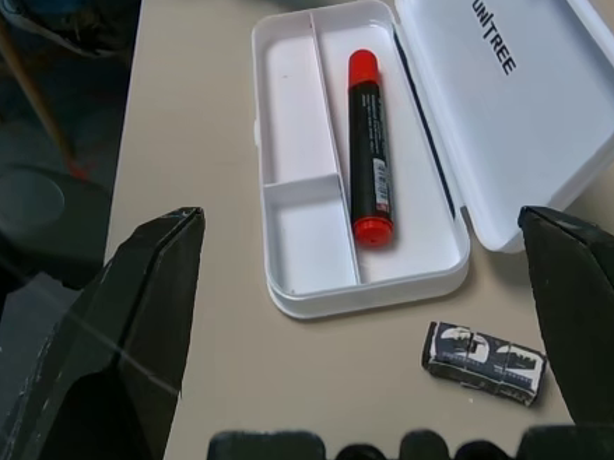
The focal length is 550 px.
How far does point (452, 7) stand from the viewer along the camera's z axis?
0.267 metres

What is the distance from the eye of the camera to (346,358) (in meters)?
0.211

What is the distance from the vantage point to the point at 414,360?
20.6cm

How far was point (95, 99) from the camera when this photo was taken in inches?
52.15

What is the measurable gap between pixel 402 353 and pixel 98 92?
4.300ft

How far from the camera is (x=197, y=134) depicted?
0.295m

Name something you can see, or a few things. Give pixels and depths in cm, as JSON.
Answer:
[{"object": "clip", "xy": [481, 361], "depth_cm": 18.8}]

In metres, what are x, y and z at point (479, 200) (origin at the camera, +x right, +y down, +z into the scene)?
(0.071, -0.012, 0.226)

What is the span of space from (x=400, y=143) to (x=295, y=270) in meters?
0.084

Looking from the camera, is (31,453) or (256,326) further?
(256,326)

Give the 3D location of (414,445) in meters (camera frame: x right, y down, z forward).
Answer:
(0.012, 0.024, 0.063)

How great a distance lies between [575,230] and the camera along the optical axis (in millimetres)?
100

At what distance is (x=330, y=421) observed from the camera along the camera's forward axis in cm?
19.8

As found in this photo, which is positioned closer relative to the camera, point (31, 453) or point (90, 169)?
point (31, 453)

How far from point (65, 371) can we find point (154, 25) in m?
0.333

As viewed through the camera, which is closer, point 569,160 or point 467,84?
point 569,160

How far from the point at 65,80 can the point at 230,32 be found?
120.8 cm

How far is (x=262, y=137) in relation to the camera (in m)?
0.274
